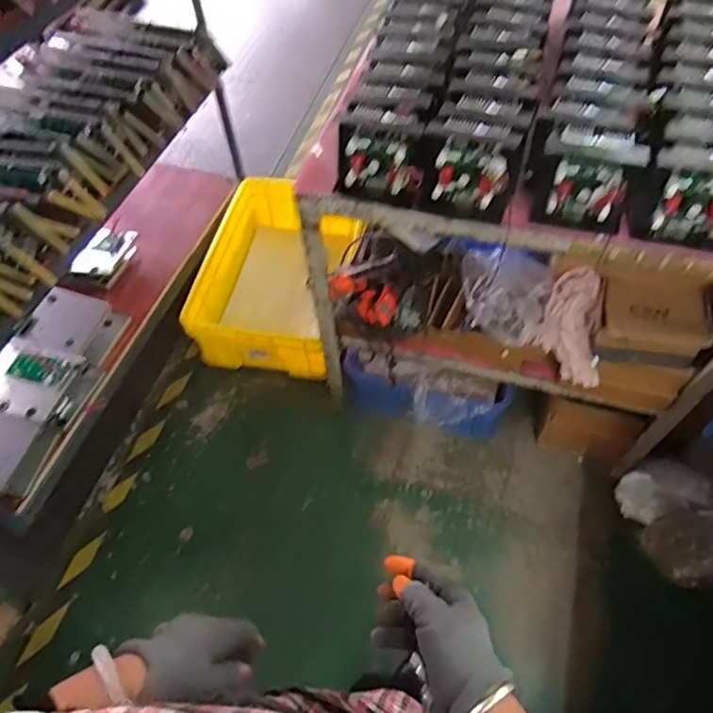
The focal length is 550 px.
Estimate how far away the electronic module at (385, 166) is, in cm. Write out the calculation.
Edge pixels: (338, 158), (423, 177)
True size ≈ 13.5 cm
Size in the image = √((423 - 338)² + (177 - 158)²) = 87 px
Depth = focal length × true size / size in the image = 550 × 13.5 / 87 = 85.3 cm
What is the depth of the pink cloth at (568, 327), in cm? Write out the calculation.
Edge pixels: (580, 266), (574, 385)
True size ≈ 22.8 cm
Size in the image = √((580 - 574)² + (385 - 266)²) = 119 px
Depth = focal length × true size / size in the image = 550 × 22.8 / 119 = 105.4 cm
